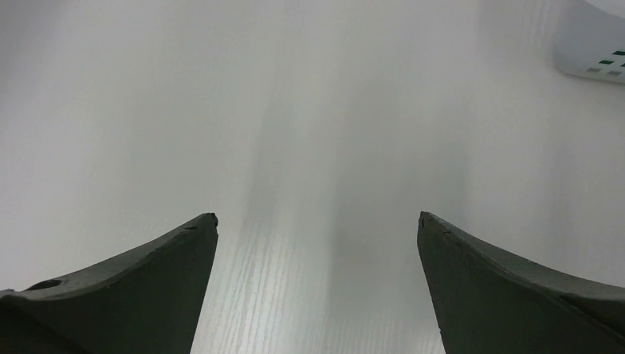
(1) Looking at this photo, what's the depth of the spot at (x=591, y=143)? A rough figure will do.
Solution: That's 21 cm.
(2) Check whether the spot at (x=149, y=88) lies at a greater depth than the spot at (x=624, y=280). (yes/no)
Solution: yes
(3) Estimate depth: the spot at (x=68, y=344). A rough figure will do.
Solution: About 6 cm.
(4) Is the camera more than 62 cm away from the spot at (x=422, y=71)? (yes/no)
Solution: no
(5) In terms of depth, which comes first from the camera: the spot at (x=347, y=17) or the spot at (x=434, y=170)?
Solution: The spot at (x=434, y=170), I think.
